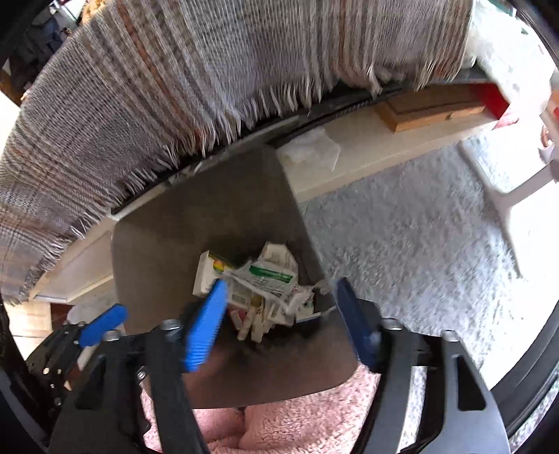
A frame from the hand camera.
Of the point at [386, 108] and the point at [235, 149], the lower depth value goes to the point at [235, 149].
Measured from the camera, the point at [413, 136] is 34 cm away.
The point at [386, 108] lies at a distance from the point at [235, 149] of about 34 cm.
